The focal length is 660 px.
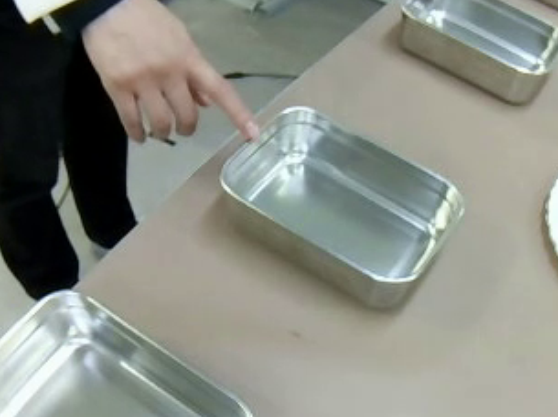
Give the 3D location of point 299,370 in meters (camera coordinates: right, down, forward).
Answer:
(0.015, 0.122, 0.492)

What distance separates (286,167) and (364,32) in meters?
0.263

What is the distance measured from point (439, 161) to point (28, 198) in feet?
2.583

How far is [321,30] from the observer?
2283 millimetres

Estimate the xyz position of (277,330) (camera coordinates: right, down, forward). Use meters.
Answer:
(-0.002, 0.095, 0.513)

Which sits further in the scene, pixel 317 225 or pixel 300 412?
pixel 317 225

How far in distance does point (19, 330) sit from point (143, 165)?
1435 millimetres

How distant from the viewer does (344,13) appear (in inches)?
92.90

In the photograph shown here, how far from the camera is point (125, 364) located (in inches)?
18.78

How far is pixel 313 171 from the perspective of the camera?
61.6 cm

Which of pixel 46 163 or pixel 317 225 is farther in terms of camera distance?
pixel 46 163

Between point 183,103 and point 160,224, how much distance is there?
106 mm

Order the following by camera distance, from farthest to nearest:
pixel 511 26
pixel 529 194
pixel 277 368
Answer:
pixel 511 26
pixel 529 194
pixel 277 368

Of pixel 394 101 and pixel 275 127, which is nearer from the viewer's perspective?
pixel 275 127

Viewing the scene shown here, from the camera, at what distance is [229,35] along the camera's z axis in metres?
2.232

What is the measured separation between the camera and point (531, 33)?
0.768 m

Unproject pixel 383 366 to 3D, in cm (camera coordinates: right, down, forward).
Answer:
(8.0, 12.2, 49.9)

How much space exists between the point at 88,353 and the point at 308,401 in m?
0.171

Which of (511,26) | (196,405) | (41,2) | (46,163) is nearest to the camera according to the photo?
(196,405)

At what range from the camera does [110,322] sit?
0.454 metres

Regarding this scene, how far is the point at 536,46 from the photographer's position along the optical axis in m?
0.769

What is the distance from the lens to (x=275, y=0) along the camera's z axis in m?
2.336

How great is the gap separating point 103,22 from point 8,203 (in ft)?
2.291
